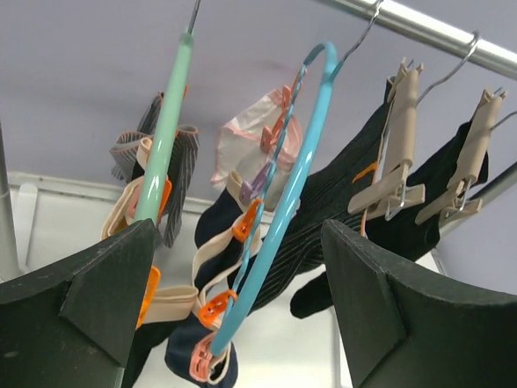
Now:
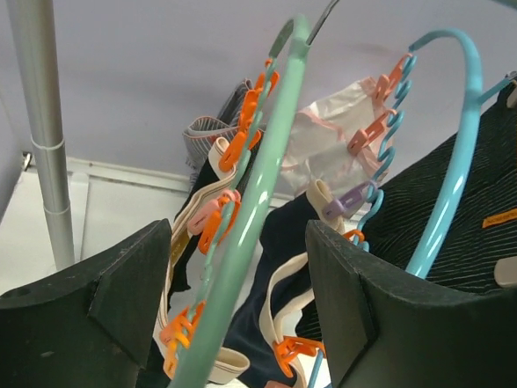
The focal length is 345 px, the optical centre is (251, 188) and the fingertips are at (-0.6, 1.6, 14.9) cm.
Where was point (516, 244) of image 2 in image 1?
[367, 183]
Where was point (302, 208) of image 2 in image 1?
[225, 200]
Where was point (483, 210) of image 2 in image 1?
[357, 173]
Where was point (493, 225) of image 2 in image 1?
[358, 179]
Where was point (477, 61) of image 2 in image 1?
[331, 57]
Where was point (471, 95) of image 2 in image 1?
[326, 76]
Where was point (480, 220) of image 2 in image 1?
[354, 179]
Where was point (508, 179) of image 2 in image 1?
[374, 147]
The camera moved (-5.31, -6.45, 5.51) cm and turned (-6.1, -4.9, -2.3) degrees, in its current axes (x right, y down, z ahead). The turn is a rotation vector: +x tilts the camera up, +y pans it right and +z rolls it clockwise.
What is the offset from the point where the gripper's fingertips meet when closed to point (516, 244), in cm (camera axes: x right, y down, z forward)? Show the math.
Match in image 1: (367, 183)
Lens distortion: small
Without the rotation = (367, 183) rotated by (6.1, 4.9, 2.3) degrees = (403, 151)
Shift in x = 403 - 516 = -113 px
Pixels from centre = 403 - 251 = 152 px
Depth = (focal length * move right - pixels from centre * move ahead) / shift = (345 * (-5.31) - 152 * 5.51) / (-113) = (-1831.95 - 837.52) / (-113) = -2669.47 / (-113) = 23.6 cm
Right of the camera: about 18.4 cm
Down from the camera: about 3.9 cm
Offset = (right, down, depth) - fingertips = (18.4, 3.9, 23.6) - (-0.6, 1.6, 14.9) = (19.0, 2.3, 8.7) cm
Between the fingers? no
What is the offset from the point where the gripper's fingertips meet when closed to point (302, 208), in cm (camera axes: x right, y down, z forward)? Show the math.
Match in image 1: (225, 200)
Lens distortion: small
Without the rotation = (225, 200) rotated by (6.1, 4.9, 2.3) degrees = (255, 163)
Shift in x = 255 - 302 = -47 px
Pixels from centre = 255 - 251 = 4 px
Depth = (focal length * move right - pixels from centre * move ahead) / shift = (345 * (-5.31) - 4 * 5.51) / (-47) = (-1831.95 - 22.04) / (-47) = -1853.99 / (-47) = 39.4 cm
Right of the camera = (x - centre x) * depth / focal length = (302 - 251) * 39.4 / 345 = 5.8 cm
Down from the camera = (y - centre y) * depth / focal length = (208 - 188) * 39.4 / 345 = 2.3 cm
Offset = (right, down, depth) - fingertips = (5.8, 2.3, 39.4) - (-0.6, 1.6, 14.9) = (6.4, 0.7, 24.5) cm
Between the fingers? no
